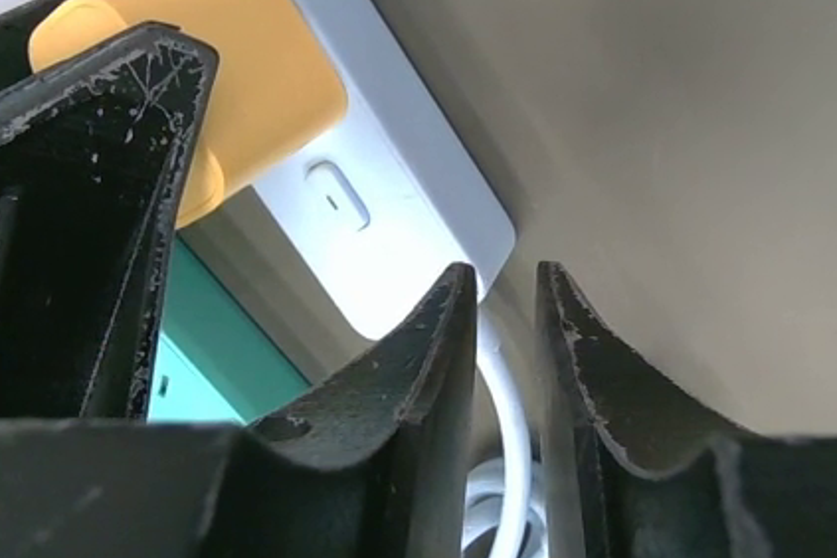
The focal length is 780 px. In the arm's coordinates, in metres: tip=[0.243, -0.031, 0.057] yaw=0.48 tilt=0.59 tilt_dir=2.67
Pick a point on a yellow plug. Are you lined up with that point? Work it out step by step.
Yellow plug: at (279, 93)
Spot straight below the gripper: (577, 183)
Offset right in the picture ≈ -0.047 m
Offset up in the picture ≈ 0.031 m
Picture right, in the arm's axes = (cos(yaw), sin(yaw)) = (cos(0.48), sin(0.48)) = (0.887, 0.462)
Picture up, in the arm's axes = (-sin(yaw), cos(yaw)) = (-0.462, 0.887)
Move = offset right * picture right + offset up * picture up = -0.047 * (0.887, 0.462) + 0.031 * (-0.462, 0.887) = (-0.056, 0.006) m
New position = tip + move = (0.243, -0.031) + (-0.056, 0.006) = (0.187, -0.025) m
Distance to move = sqrt((-0.056)^2 + 0.006^2) = 0.056 m
Lined up (within 0.02 m)? 0.056 >= 0.02, so no
